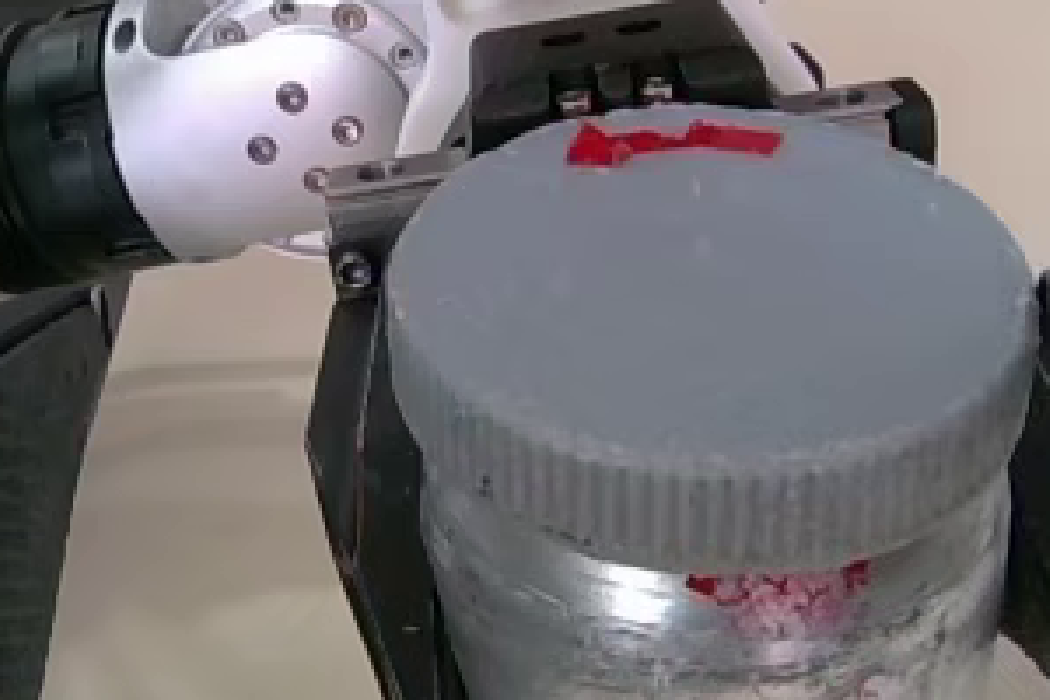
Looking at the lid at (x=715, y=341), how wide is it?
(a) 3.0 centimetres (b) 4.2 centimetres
b
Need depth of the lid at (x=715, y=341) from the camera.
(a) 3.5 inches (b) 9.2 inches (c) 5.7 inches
a
